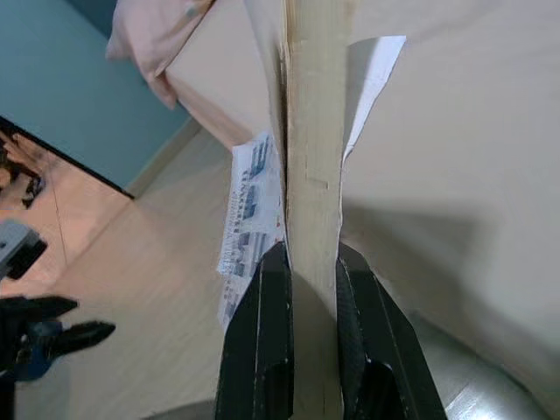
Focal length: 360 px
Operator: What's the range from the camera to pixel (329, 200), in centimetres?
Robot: Maybe 8.6 cm.
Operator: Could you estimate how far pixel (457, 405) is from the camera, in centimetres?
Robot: It's 67.3 cm away.
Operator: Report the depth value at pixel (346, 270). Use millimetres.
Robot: It's 83 mm away.
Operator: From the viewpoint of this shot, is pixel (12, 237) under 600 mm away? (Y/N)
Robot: Y
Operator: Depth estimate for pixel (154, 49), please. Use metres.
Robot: Approximately 0.924 m.
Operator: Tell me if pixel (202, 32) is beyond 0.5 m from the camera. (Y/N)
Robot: Y
